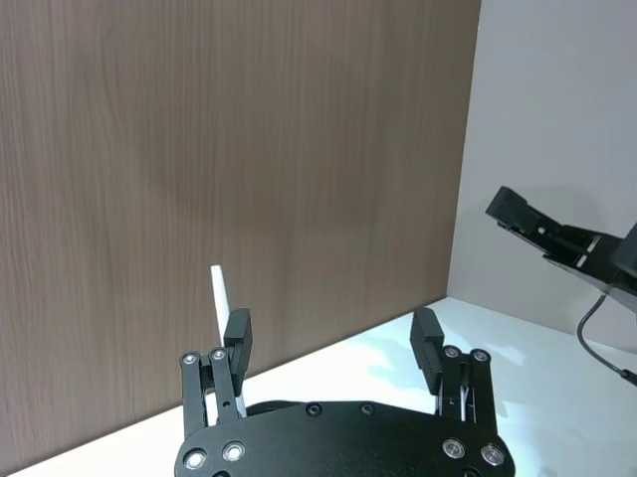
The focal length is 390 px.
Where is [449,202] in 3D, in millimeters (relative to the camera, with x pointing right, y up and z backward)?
(259, 82, -782)

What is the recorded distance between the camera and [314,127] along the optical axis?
48.8 centimetres

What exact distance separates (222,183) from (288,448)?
1.139 ft

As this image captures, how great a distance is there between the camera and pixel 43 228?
30.6 centimetres

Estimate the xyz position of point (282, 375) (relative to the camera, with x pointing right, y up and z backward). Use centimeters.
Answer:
(-4.9, -17.5, -52.0)

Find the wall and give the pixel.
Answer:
(230,149)

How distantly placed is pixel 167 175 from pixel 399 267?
0.449m

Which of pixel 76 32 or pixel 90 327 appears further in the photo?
pixel 90 327

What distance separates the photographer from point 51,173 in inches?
11.87

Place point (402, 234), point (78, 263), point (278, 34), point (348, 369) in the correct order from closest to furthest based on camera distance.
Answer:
point (78, 263) < point (278, 34) < point (348, 369) < point (402, 234)

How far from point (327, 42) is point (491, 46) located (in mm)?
405

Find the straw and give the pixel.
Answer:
(217, 299)

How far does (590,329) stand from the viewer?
0.676 metres

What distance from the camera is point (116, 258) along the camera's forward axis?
35.2 cm

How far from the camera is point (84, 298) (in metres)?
0.341

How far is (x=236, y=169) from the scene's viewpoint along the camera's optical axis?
42.1cm

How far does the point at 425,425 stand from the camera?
10.1 cm

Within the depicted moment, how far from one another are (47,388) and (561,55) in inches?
32.61

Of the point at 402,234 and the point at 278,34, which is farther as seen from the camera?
the point at 402,234
